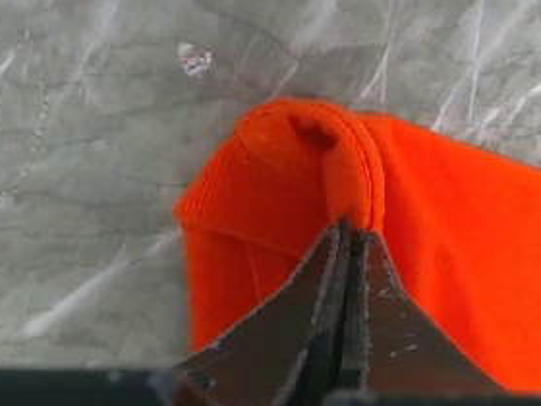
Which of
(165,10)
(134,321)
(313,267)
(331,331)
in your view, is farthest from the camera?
(134,321)

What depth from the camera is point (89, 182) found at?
160 millimetres

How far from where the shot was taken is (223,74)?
159mm

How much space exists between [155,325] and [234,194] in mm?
36

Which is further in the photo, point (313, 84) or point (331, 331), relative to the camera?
point (313, 84)

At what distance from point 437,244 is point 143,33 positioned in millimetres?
83

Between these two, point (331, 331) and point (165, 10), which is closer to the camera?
point (331, 331)

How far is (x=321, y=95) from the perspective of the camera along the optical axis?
0.167 meters

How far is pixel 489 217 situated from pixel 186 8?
0.088 m

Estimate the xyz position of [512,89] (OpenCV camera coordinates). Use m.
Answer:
(0.060, -0.028, 0.179)

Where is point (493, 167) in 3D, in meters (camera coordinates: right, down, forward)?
(0.054, -0.009, 0.179)

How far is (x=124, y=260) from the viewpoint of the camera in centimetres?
16.8

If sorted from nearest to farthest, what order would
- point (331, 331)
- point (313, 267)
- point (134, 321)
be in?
1. point (331, 331)
2. point (313, 267)
3. point (134, 321)

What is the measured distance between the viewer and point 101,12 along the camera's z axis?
0.149 meters

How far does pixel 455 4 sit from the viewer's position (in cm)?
16.8

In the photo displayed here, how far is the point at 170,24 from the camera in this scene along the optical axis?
0.503ft

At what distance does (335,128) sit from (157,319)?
0.058 m

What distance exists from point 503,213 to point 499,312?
2.7 cm

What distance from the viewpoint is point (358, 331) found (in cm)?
9.4

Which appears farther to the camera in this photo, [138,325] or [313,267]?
[138,325]

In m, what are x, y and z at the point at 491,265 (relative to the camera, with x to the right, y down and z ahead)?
(0.056, 0.016, 0.188)

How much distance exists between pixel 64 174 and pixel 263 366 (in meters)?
0.088

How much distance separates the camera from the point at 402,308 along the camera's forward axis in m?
0.101
